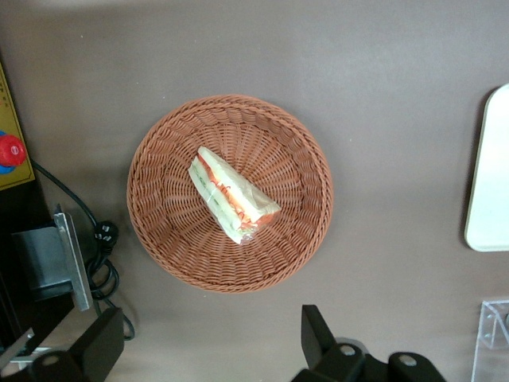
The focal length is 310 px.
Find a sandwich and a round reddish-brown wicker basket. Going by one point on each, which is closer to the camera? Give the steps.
Sandwich: pixel (231, 194), depth ≈ 39.6 cm
Round reddish-brown wicker basket: pixel (159, 231), depth ≈ 48.0 cm
Compare the depths: 39.6 < 48.0
Closer: sandwich
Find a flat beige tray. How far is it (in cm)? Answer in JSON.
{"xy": [490, 184], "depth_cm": 49.4}
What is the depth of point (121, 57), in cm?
44.5
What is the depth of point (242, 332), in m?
0.565
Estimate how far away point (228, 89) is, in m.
0.456
